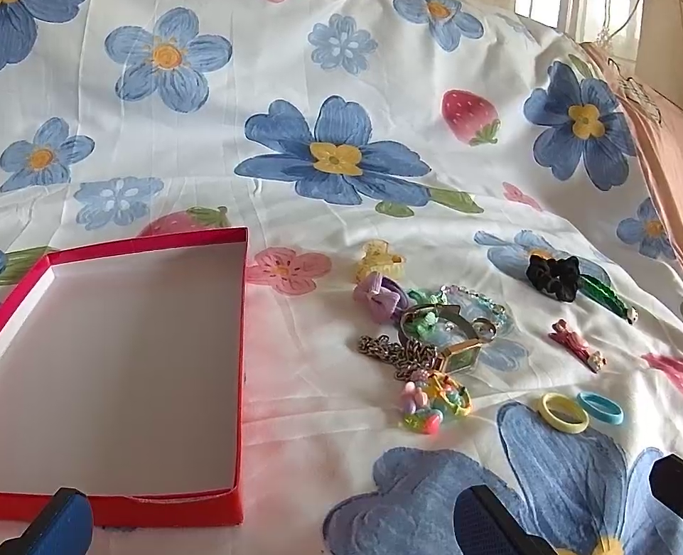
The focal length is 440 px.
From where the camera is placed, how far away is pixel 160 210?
19.18 inches

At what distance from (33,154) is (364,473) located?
0.608 m

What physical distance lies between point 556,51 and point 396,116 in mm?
450

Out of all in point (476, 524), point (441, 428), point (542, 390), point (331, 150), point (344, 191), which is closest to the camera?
point (476, 524)

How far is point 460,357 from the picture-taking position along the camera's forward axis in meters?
0.300

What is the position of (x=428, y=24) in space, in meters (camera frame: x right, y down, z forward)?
(0.168, -0.459, 0.683)

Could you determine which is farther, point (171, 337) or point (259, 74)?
point (259, 74)

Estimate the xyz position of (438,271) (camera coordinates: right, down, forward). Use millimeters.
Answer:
(93, -7, 417)

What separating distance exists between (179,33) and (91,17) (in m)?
0.135

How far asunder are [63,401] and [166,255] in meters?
0.191

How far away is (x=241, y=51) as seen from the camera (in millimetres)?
597

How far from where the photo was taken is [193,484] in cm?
18.9

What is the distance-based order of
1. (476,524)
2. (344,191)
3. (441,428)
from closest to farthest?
(476,524)
(441,428)
(344,191)

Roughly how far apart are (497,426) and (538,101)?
0.740 m

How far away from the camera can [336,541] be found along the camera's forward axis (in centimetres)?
16.0

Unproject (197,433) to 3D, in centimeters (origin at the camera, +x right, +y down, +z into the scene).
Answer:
(-7.8, 8.5, 22.0)

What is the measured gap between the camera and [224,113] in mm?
606

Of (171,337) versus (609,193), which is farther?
(609,193)

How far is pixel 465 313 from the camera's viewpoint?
374mm

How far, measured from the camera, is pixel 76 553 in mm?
74

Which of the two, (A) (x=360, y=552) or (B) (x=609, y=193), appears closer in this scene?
(A) (x=360, y=552)

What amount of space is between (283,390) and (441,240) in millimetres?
292

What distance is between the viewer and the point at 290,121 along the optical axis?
644mm
